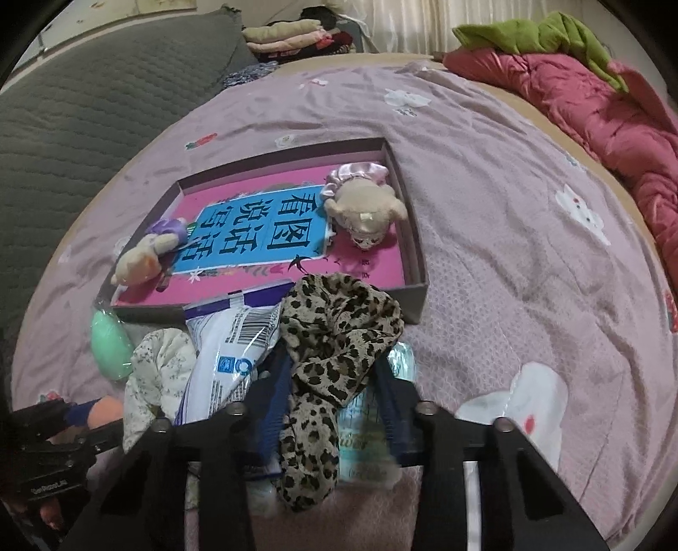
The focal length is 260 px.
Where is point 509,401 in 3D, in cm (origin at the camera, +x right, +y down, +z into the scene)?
(10.3, 6.6, 12.0)

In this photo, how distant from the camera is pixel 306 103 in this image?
0.445m

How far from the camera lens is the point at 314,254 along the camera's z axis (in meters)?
0.207

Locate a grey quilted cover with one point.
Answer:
[85,110]

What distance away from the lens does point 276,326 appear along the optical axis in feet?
0.402

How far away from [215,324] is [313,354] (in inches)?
2.11

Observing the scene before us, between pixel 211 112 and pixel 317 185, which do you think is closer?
pixel 317 185

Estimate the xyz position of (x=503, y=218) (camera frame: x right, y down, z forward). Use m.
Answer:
(0.160, -0.069, 0.204)

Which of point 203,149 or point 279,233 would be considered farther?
point 203,149

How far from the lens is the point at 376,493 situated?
0.111m

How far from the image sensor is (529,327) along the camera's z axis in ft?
0.487

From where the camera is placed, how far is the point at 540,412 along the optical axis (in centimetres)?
10.9

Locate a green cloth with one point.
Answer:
[529,30]

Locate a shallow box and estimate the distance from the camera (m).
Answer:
[418, 254], 0.155 m

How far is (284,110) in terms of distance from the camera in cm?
43.9

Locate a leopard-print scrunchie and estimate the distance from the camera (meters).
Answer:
(334, 331), 0.119 meters

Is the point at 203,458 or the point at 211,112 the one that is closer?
the point at 203,458

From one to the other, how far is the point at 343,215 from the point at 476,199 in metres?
0.145

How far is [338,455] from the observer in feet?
0.328

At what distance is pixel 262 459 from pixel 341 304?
7.8cm

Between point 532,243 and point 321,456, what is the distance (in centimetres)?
23.4

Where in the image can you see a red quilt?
(593, 98)
